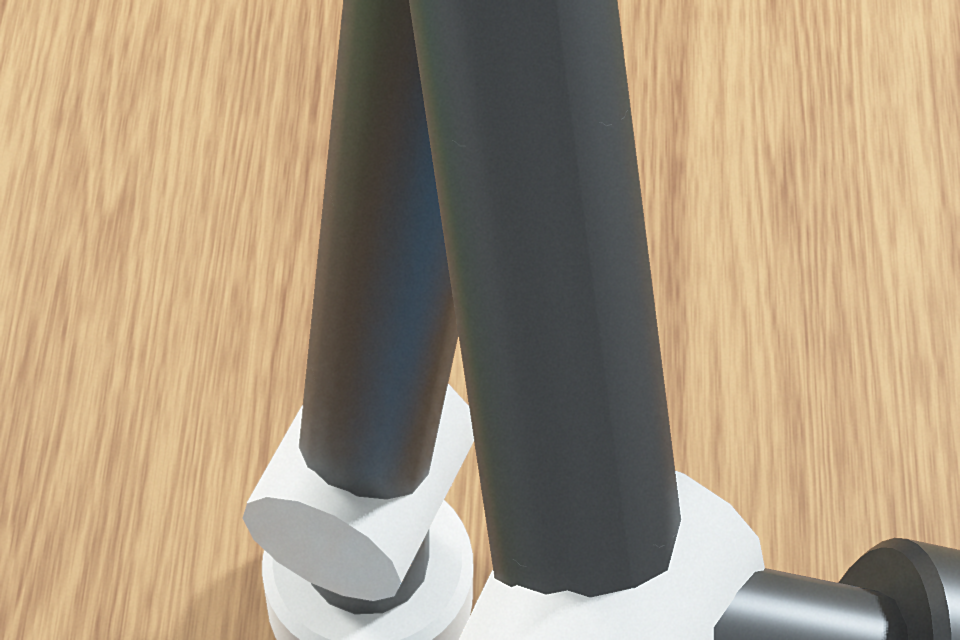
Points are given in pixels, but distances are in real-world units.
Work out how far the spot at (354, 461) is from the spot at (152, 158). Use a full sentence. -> A string stretched from the spot at (354, 461) to the spot at (152, 158) would measure 29.7 cm.
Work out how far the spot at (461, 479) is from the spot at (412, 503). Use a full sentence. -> A string stretched from the spot at (461, 479) to the spot at (412, 503) would measure 13.7 cm.
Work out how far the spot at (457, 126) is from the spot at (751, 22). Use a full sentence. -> A string stretched from the spot at (457, 126) to the spot at (751, 22) would measure 56.1 cm.
